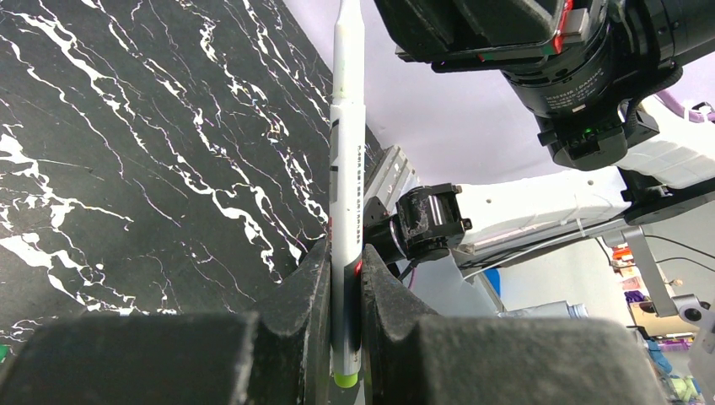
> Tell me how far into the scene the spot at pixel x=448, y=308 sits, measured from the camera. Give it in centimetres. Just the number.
67.4
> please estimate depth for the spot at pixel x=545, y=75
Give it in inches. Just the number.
7.4
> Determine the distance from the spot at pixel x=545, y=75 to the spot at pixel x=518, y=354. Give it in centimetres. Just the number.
19.7
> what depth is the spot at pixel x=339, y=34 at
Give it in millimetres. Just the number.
95
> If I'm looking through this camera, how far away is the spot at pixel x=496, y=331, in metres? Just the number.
0.033
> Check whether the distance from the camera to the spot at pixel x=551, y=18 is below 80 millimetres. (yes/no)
No
